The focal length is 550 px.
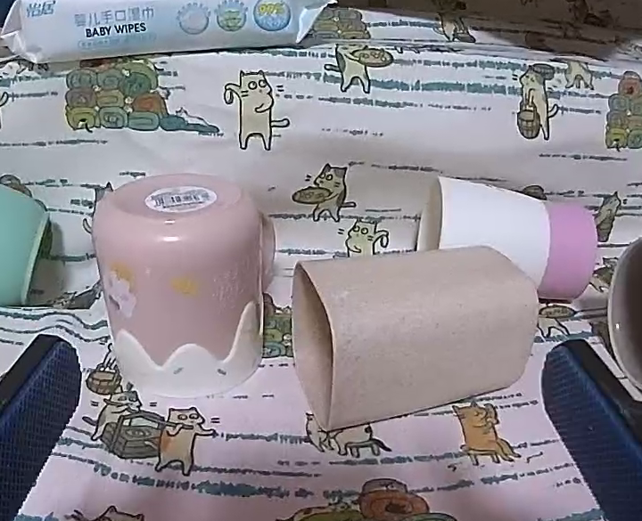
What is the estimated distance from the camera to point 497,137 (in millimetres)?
360

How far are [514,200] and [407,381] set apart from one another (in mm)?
151

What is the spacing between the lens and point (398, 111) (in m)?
0.349

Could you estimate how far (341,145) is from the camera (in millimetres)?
353

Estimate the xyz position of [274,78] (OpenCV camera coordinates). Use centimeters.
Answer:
(-3.0, -11.6, 33.7)

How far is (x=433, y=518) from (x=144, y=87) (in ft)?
0.994

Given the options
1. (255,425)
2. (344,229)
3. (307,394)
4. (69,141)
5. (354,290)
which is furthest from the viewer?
(344,229)

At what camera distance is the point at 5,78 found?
322 millimetres

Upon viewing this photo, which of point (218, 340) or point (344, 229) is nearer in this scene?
point (218, 340)

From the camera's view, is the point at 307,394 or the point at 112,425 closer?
the point at 112,425

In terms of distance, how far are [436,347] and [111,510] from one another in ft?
0.494

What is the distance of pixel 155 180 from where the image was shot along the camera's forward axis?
0.274m

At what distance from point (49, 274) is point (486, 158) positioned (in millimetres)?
326

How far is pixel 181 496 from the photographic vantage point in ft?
0.675

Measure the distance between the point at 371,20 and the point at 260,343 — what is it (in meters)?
0.288

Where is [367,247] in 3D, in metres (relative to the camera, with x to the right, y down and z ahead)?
(0.035, -0.010, 0.407)

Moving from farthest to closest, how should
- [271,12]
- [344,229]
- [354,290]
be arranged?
[344,229]
[271,12]
[354,290]

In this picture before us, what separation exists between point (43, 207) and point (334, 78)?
0.728 ft

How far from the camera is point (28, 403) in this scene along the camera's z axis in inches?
3.49

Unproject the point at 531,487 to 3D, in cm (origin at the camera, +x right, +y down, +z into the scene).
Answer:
(8.9, 10.0, 21.0)

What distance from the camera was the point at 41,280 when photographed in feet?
1.189

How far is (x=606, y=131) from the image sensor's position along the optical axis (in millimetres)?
368

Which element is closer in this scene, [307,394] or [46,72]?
[307,394]
